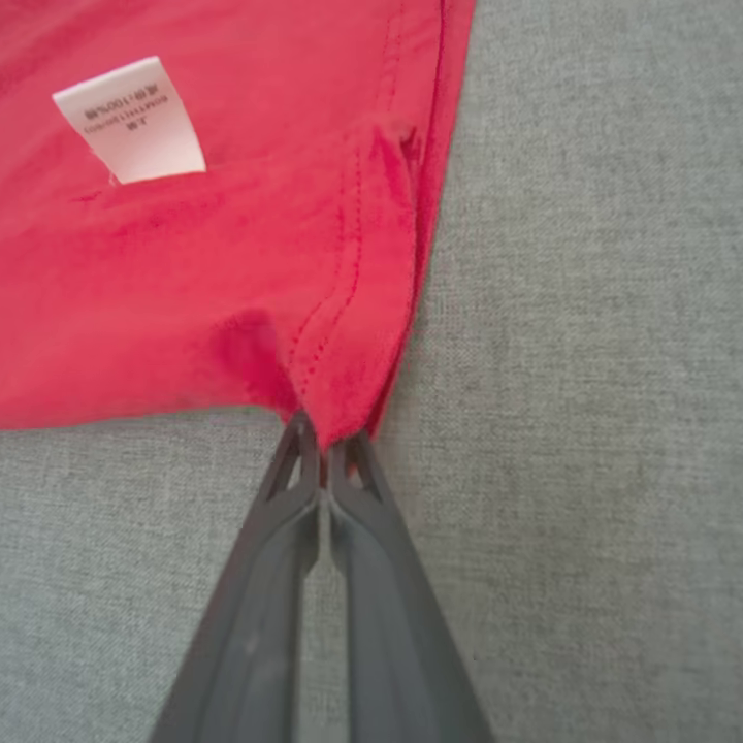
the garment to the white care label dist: 55 millimetres
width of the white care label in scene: 28 millimetres
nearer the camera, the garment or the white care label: the white care label
